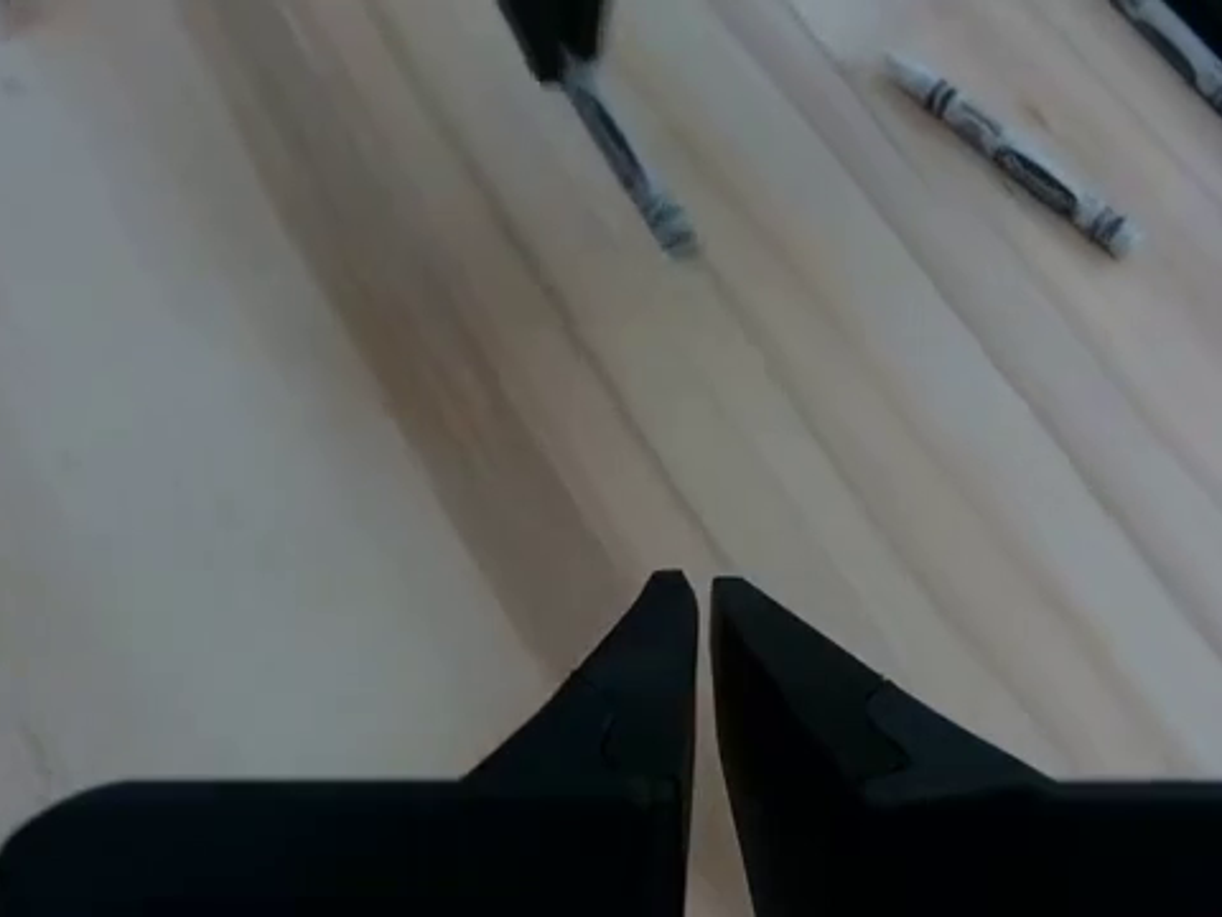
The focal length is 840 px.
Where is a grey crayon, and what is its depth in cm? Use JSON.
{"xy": [1106, 225], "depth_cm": 23.1}
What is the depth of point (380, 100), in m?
0.230
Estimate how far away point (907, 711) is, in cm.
6.8
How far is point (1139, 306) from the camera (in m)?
0.230
